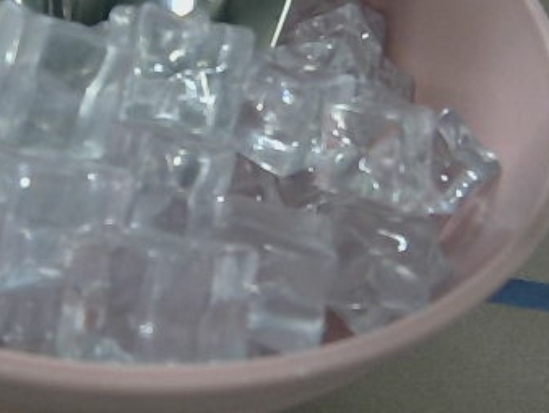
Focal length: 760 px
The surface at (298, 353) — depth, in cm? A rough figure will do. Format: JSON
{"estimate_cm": 12}
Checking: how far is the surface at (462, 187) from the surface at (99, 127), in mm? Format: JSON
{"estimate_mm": 86}
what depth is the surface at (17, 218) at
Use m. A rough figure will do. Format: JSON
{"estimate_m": 0.13}
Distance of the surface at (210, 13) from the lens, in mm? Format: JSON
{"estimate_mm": 198}
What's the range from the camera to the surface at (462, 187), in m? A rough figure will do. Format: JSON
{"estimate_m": 0.18}
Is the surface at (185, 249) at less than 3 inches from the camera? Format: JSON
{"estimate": false}
